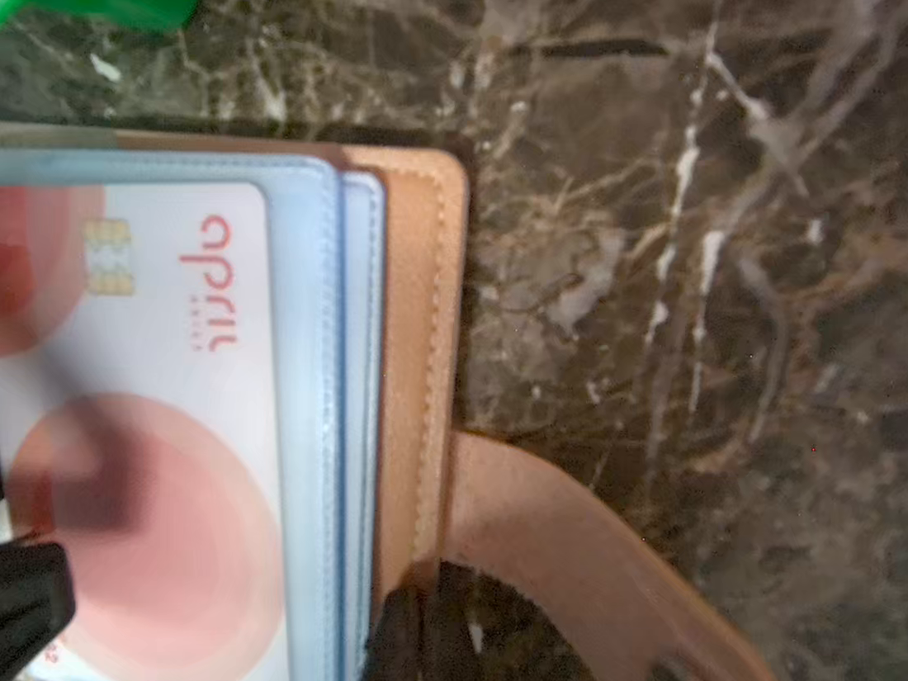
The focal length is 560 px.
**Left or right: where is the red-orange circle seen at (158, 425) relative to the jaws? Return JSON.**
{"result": "left"}

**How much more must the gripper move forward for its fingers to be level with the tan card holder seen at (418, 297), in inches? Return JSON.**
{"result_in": 0.4}

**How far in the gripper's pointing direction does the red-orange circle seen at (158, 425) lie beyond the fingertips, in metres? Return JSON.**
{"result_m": 0.007}

